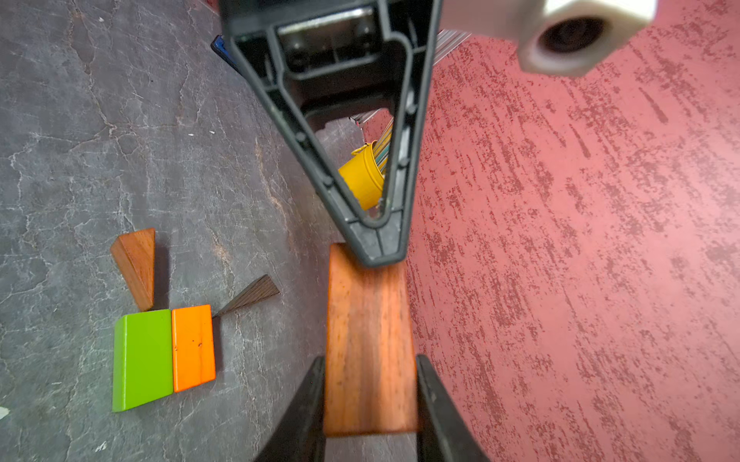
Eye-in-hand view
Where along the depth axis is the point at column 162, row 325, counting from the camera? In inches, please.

8.2

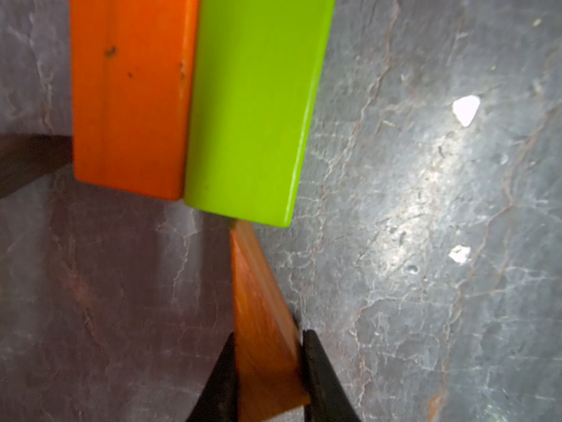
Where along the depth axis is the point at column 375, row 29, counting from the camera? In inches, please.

3.0

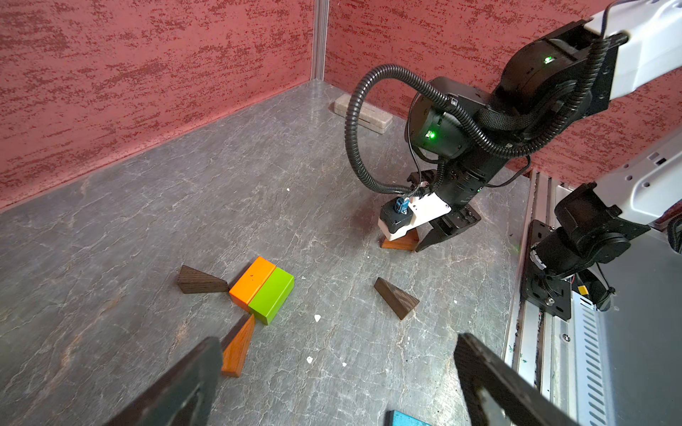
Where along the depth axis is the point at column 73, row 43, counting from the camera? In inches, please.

14.2

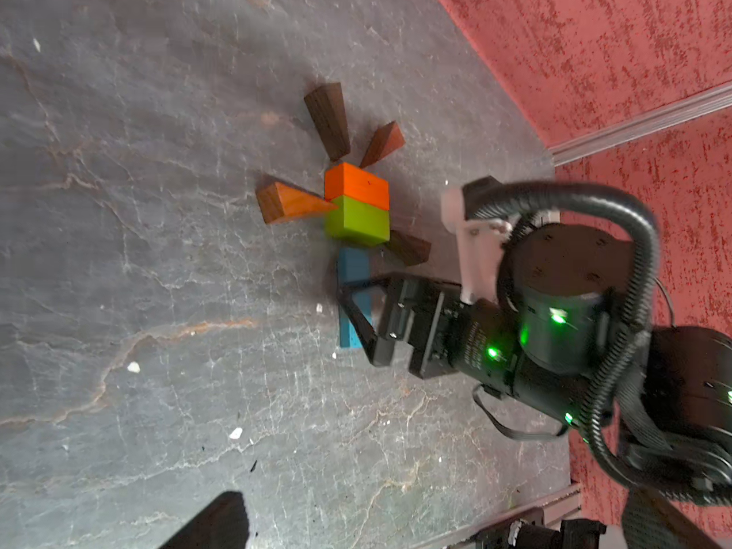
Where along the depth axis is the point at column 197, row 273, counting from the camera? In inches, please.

11.9

